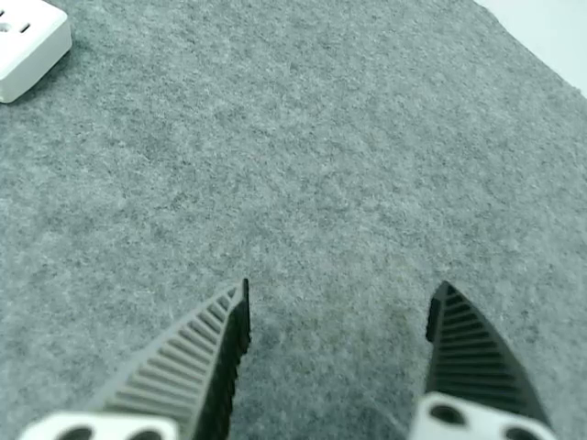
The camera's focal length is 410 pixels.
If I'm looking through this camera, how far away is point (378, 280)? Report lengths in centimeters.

21.4cm

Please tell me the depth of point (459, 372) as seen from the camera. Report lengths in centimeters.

8.7cm

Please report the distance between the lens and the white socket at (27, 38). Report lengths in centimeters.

17.7cm

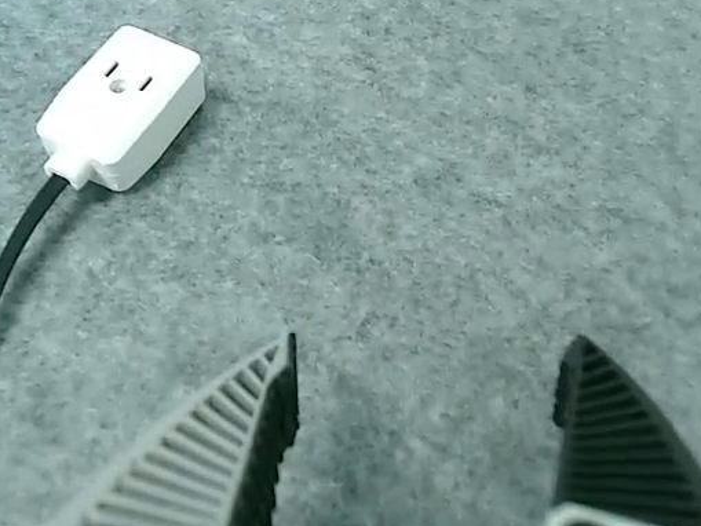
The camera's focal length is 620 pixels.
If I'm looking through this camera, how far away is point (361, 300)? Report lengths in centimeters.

18.9cm

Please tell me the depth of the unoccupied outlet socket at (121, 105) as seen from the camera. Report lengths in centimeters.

18.2cm

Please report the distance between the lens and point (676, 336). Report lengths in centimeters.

19.5cm

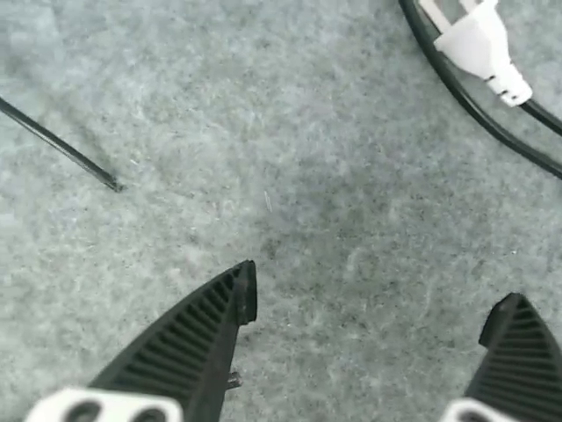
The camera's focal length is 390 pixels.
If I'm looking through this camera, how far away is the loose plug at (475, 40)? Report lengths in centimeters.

14.0cm

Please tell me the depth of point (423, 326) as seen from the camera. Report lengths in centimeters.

14.7cm

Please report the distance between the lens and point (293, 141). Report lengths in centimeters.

15.1cm

